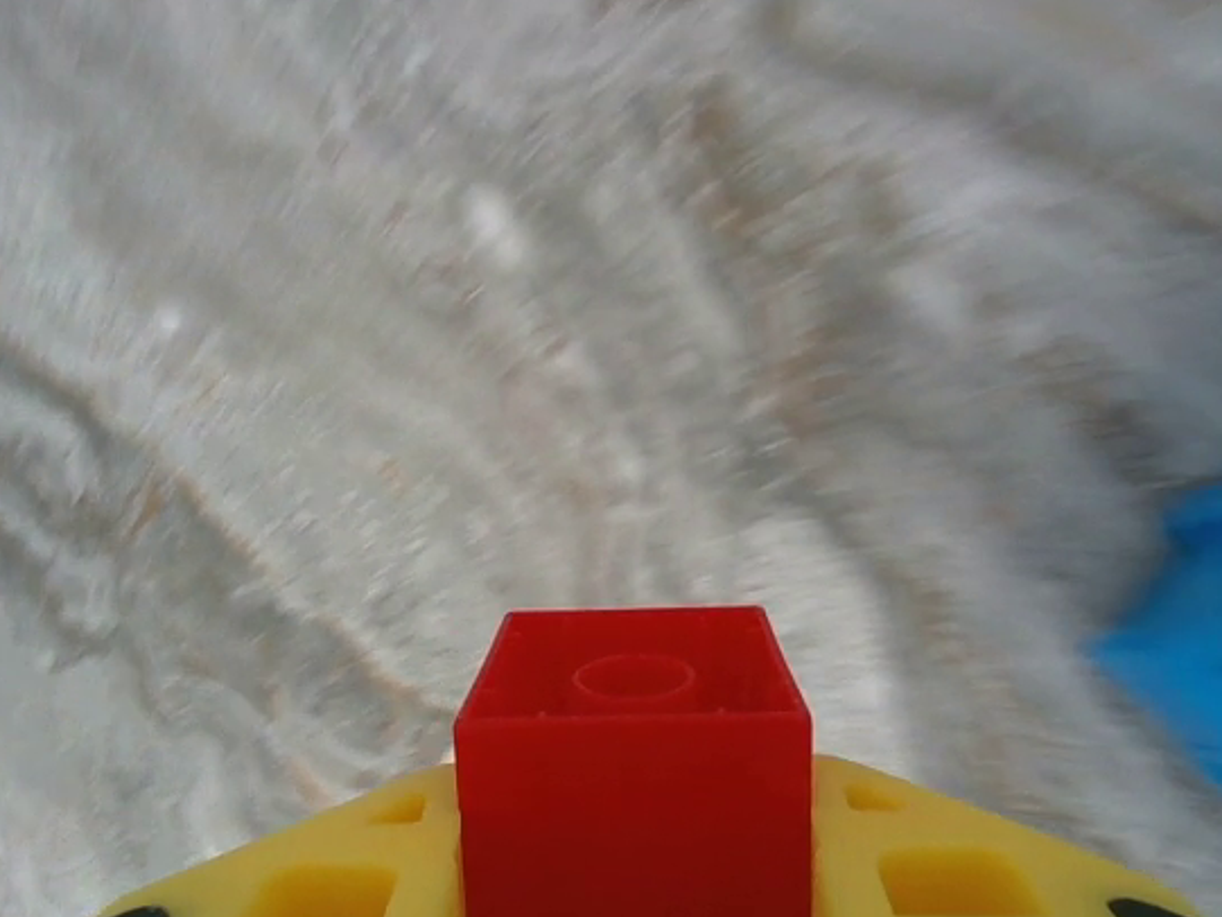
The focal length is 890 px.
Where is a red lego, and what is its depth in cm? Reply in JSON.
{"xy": [633, 744], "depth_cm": 7.1}
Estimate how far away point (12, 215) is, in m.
0.298
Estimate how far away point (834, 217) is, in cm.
31.4
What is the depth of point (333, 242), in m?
0.303
